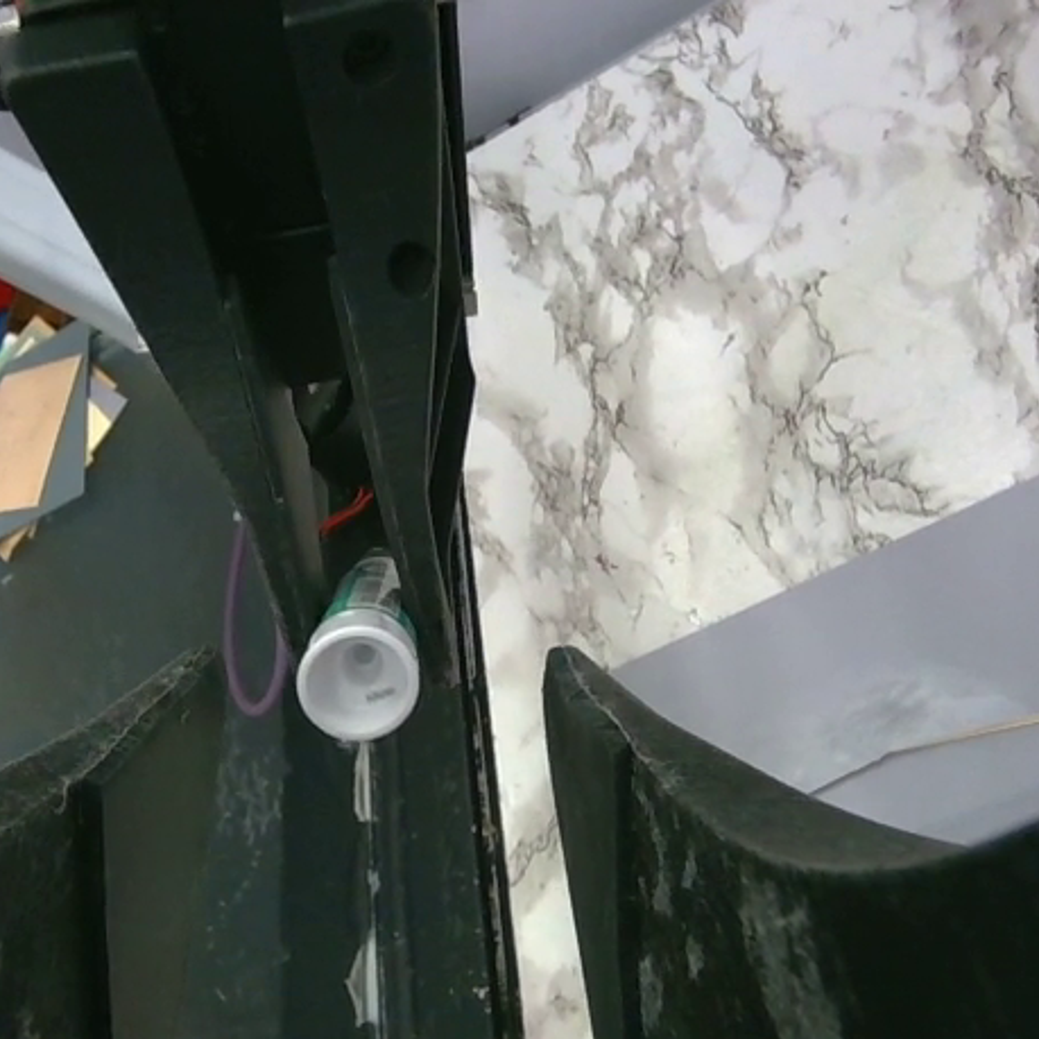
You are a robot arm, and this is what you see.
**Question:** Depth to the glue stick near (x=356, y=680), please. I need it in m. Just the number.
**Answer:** 0.154

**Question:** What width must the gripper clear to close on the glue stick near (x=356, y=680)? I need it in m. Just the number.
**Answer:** 0.018

